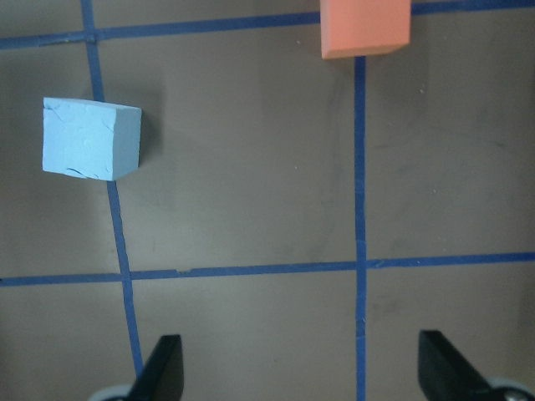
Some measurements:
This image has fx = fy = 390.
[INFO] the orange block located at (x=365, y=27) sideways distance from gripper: Right 2.3 inches.
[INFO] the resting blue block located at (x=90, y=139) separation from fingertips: 9.6 inches.
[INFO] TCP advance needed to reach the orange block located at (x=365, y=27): 5.6 inches.
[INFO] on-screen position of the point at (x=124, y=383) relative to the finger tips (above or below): Below.
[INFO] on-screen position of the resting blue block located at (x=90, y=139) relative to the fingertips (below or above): Above.
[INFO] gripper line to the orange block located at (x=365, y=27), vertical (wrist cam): Up 6.7 inches.
